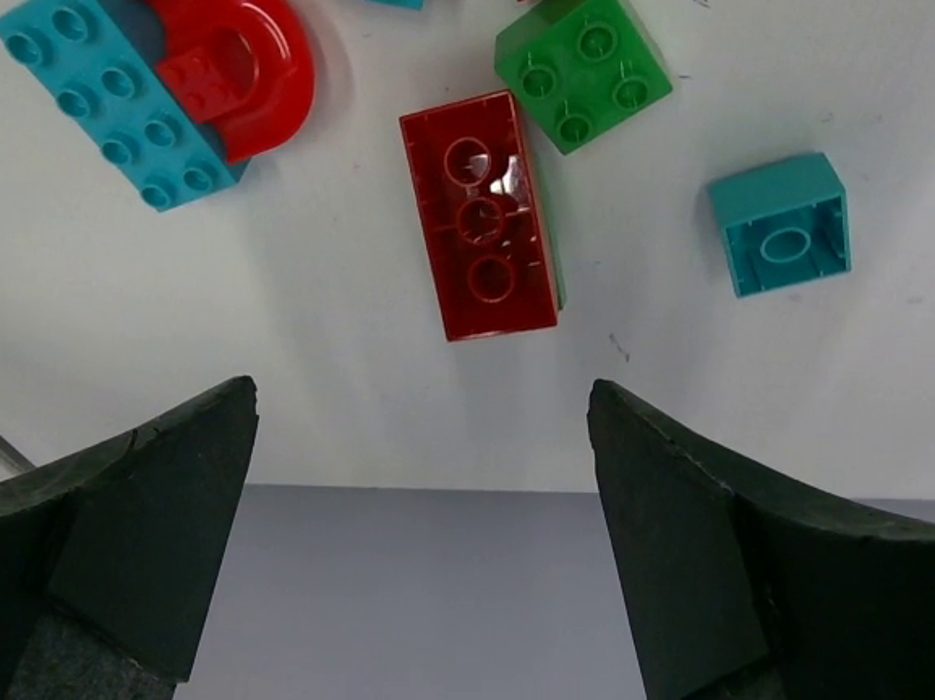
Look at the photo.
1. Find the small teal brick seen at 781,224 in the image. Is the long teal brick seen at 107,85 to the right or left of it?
Left
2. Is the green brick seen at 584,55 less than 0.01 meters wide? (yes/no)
No
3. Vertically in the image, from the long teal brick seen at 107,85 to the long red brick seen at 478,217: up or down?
Down
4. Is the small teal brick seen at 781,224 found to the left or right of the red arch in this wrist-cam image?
Right
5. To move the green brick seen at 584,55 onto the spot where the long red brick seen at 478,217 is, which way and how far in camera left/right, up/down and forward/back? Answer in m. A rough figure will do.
0.02 meters to the left, then 0.03 meters down, then 0.03 meters forward
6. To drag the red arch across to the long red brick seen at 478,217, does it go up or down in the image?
Down
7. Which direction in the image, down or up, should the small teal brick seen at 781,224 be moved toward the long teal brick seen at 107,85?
Up
